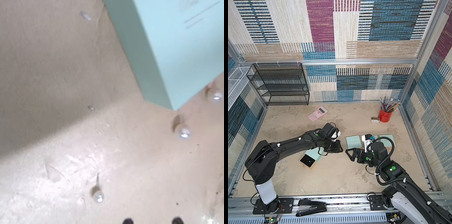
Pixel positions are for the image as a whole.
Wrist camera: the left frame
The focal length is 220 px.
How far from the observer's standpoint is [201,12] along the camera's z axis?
0.12 meters

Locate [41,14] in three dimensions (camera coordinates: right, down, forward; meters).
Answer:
(-0.036, -0.048, 0.121)

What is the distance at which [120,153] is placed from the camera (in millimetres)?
156

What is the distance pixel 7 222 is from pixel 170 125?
0.12m

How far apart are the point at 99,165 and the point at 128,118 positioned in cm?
3.5

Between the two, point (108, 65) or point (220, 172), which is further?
point (220, 172)

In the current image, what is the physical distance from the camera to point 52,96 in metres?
0.13

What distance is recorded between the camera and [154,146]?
0.17 meters

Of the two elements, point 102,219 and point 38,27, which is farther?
point 102,219

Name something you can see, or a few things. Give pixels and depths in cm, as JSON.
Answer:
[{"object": "mint box", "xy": [189, 1], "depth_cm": 11.2}]

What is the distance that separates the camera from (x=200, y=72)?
0.409ft

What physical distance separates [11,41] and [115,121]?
72 mm

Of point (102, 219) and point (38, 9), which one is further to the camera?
point (102, 219)

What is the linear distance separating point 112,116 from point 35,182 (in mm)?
57

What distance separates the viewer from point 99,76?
0.14 metres

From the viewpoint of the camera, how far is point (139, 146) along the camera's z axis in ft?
0.53

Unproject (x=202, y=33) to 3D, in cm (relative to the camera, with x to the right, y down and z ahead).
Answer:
(5.5, -4.4, 12.0)

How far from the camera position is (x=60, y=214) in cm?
14.9
